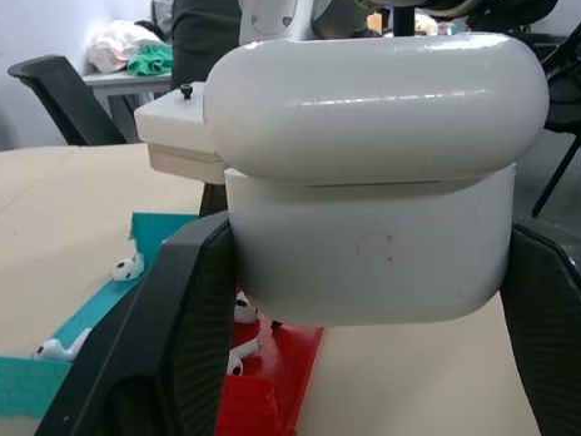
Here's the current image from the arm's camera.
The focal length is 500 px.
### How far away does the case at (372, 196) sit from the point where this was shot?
I'd estimate 8.0 centimetres.

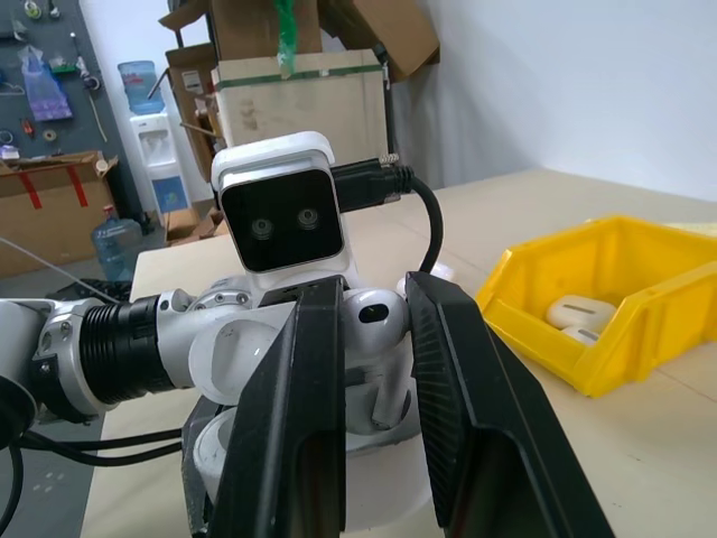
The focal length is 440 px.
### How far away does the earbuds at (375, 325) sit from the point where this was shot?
I'd estimate 9.4 centimetres.

